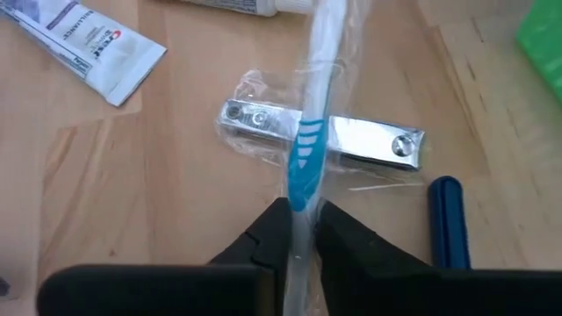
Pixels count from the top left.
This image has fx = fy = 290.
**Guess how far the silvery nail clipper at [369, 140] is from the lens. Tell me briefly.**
Approximately 10.3 centimeters.

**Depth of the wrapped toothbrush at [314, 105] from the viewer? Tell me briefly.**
The camera is 10.3 centimeters from the wrapped toothbrush at [314, 105].

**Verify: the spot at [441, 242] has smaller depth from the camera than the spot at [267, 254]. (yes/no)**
No

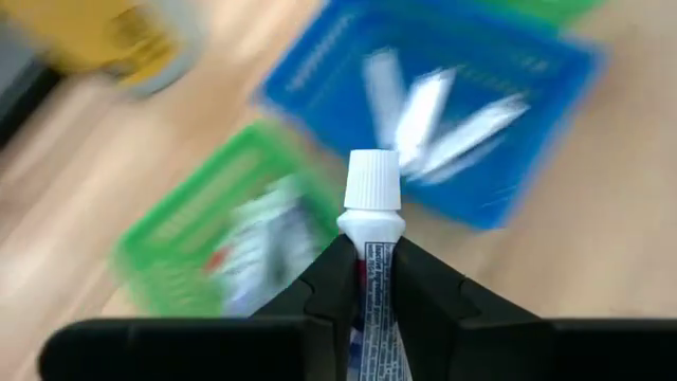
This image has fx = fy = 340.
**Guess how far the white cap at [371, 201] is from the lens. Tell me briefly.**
Approximately 10.2 centimeters.

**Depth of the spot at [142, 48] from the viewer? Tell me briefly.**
The camera is 25.4 centimeters from the spot at [142, 48].

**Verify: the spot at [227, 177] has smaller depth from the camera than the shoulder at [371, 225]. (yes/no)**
No

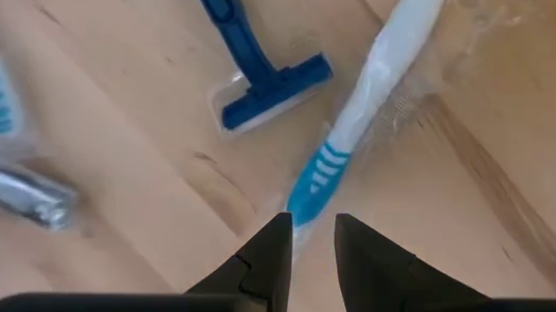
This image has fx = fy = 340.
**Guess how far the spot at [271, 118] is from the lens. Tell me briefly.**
Approximately 12.4 centimeters.

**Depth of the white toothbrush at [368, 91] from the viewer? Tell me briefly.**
The camera is 10.8 centimeters from the white toothbrush at [368, 91].

